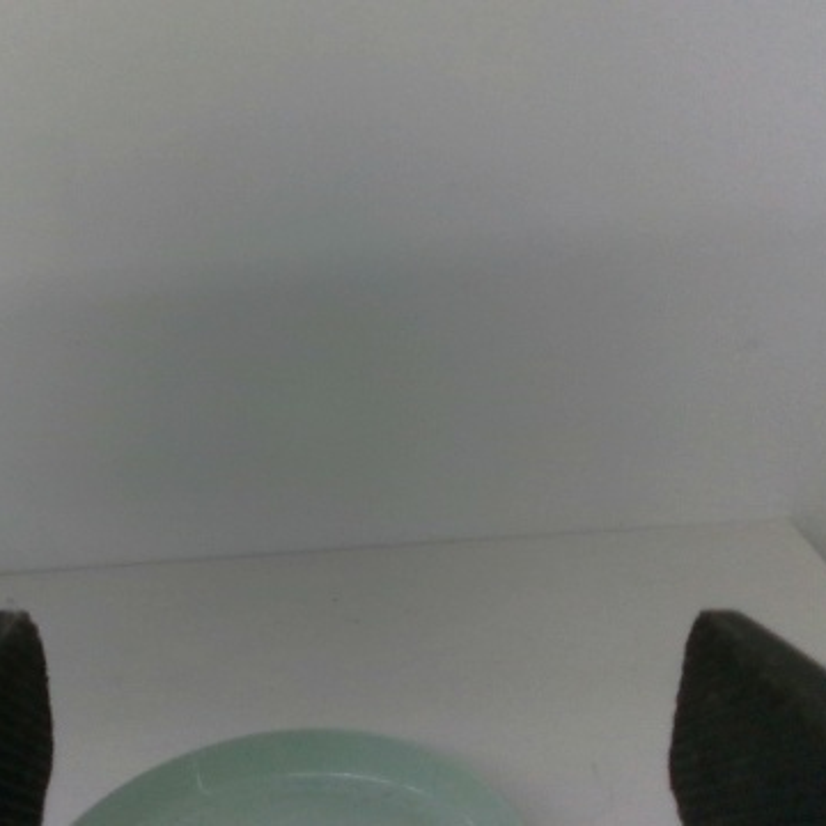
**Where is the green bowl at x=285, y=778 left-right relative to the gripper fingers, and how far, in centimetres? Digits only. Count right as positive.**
-1.4

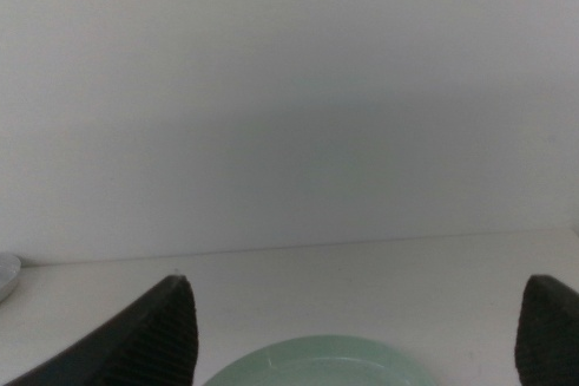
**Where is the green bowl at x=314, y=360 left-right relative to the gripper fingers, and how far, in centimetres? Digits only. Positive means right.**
-1.7

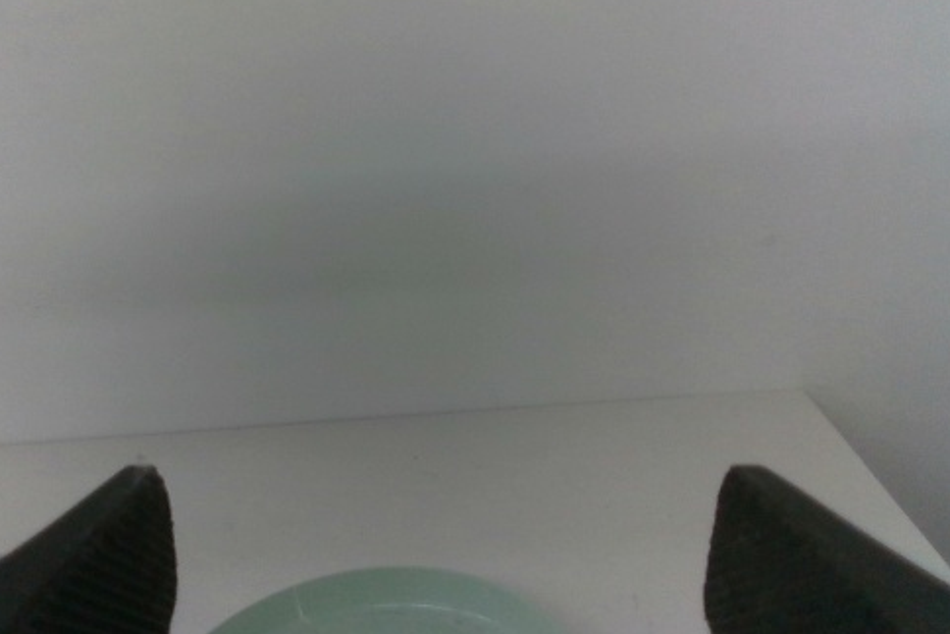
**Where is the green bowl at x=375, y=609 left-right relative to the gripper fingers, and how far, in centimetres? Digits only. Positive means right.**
-1.5

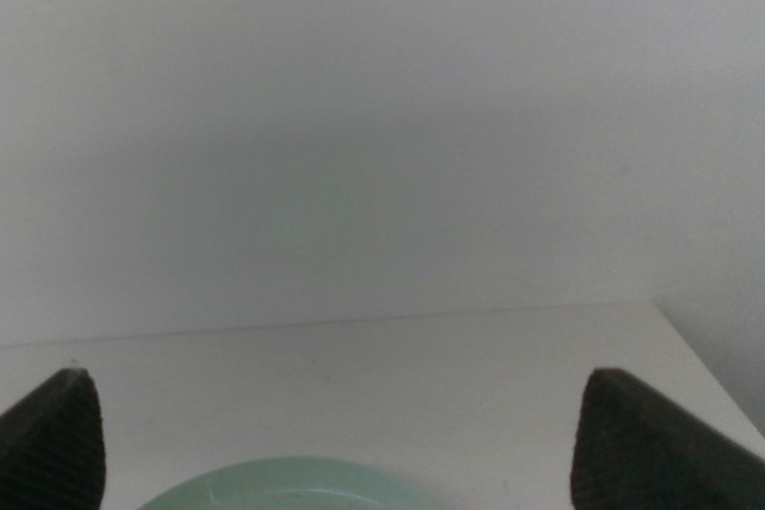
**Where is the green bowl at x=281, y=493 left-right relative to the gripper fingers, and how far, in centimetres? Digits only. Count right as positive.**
-1.5

